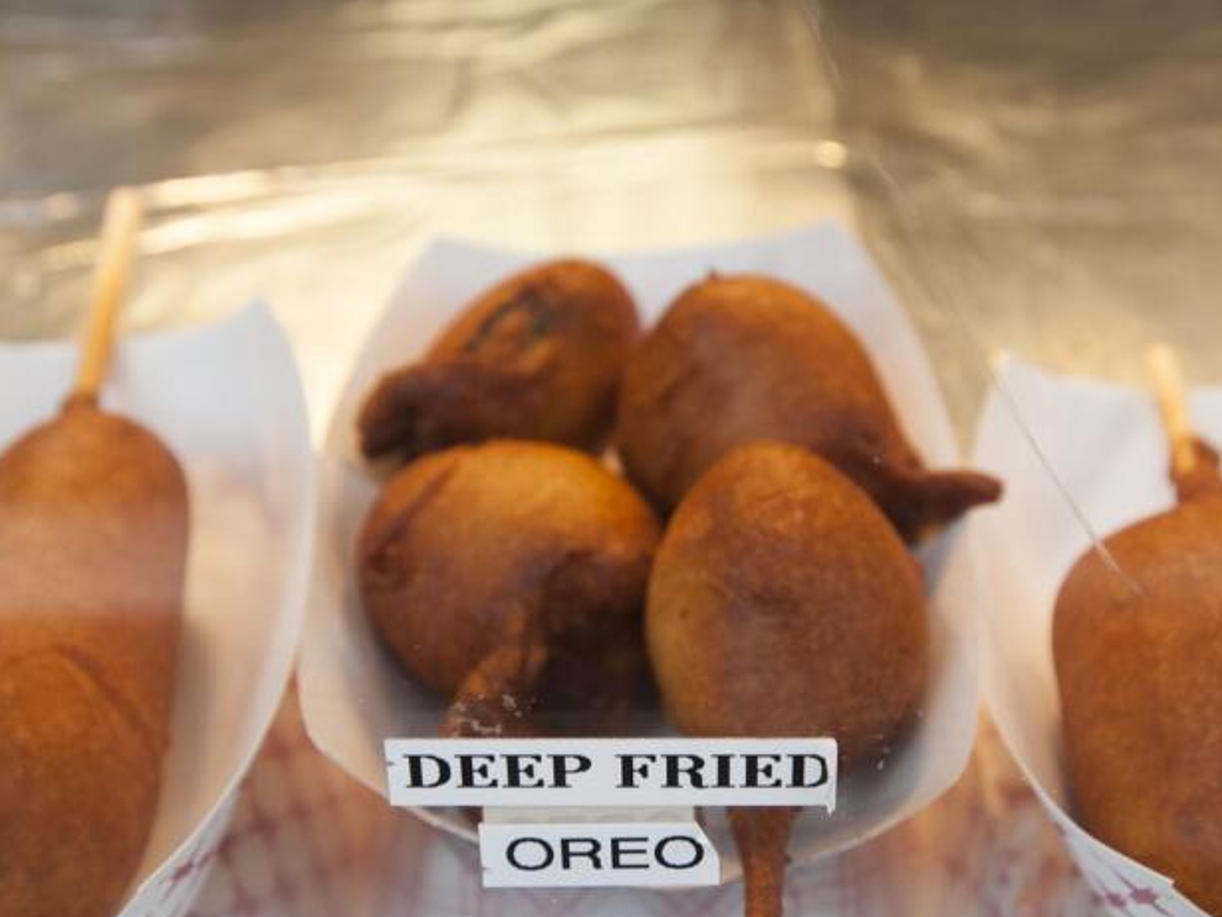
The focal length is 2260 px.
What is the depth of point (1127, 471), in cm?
57.0
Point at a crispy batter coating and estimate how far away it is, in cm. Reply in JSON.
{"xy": [28, 703], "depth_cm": 45.8}
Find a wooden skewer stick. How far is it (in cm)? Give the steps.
Position in the image: (108, 290)
Edge pixels: (86, 399), (129, 189)
Apparent size = √((129 - 86)² + (399 - 189)²) = 214 px
Actual size ≈ 5.8 cm
Depth = focal length · actual size / apparent size = 2260 · 5.8 / 214 = 61.3 cm
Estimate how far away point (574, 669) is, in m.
0.476
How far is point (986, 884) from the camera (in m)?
0.487
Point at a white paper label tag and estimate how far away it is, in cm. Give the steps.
Position in the image: (610, 769)
Edge pixels: (387, 769), (834, 775)
Apparent size = √((834 - 387)² + (775 - 769)²) = 447 px
Actual size ≈ 8.3 cm
Depth = focal length · actual size / apparent size = 2260 · 8.3 / 447 = 42.0 cm
